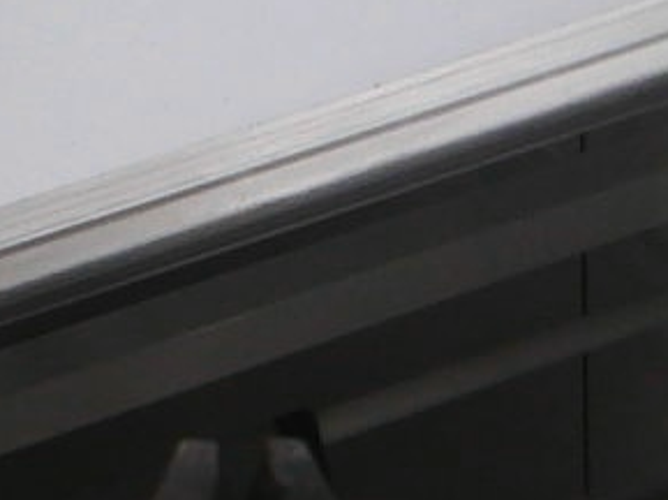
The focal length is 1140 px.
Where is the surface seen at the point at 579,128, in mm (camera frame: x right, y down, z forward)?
(54, -27, 256)

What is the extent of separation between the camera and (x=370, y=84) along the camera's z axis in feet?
0.81

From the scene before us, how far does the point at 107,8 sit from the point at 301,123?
49 millimetres

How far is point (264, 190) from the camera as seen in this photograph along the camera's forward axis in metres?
0.24

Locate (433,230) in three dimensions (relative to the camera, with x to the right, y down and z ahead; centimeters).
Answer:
(2.3, -0.5, 27.2)

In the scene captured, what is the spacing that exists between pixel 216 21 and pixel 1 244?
0.07 m

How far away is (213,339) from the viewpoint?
10.79 inches

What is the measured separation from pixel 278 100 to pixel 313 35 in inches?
0.66

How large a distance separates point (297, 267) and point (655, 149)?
0.301ft

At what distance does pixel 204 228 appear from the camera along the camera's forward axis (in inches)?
9.19

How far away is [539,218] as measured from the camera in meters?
0.29

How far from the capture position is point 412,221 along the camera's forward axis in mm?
264

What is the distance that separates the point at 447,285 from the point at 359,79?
7.8 cm

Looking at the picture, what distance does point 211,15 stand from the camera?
0.801 ft

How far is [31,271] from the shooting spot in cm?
22.5

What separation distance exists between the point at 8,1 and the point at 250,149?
0.06m

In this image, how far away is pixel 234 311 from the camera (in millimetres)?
265

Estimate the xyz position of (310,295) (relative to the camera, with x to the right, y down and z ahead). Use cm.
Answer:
(-0.6, 1.1, 27.5)
